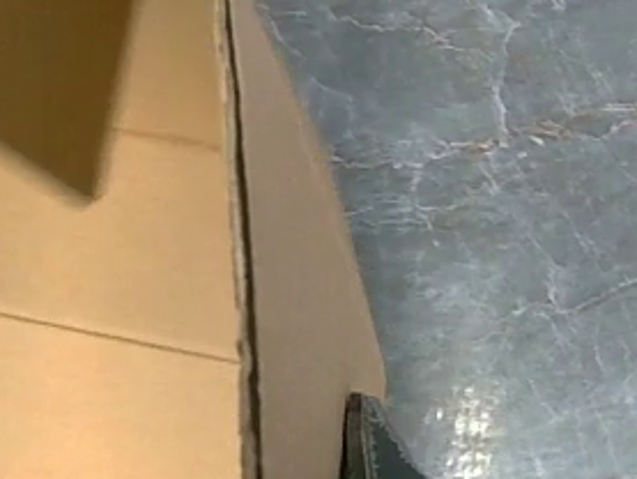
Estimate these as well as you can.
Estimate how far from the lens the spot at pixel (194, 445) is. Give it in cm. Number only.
28.5
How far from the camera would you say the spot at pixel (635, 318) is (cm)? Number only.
31.3
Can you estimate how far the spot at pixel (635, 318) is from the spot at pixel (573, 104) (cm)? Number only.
7.9
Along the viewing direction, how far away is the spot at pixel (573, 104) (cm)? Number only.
32.0
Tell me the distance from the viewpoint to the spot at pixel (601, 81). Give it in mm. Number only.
320
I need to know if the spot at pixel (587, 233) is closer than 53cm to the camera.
yes
